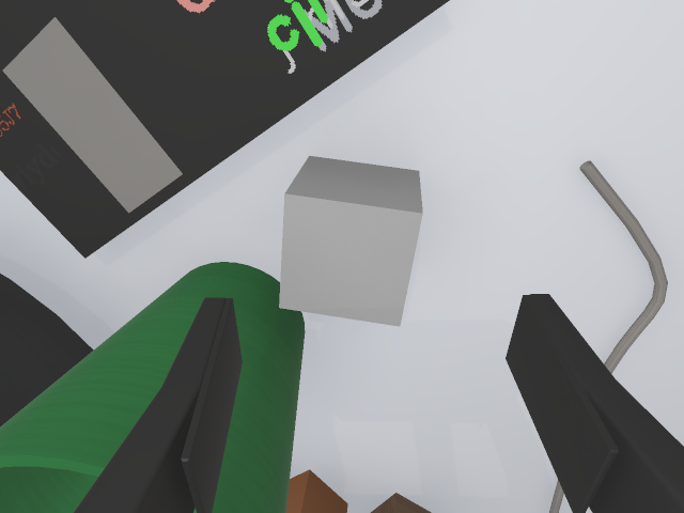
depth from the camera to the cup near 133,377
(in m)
0.110
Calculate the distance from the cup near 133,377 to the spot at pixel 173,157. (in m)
0.072
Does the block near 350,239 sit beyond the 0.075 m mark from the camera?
Yes
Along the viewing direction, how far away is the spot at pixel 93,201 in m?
0.161
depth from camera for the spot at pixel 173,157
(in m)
0.151
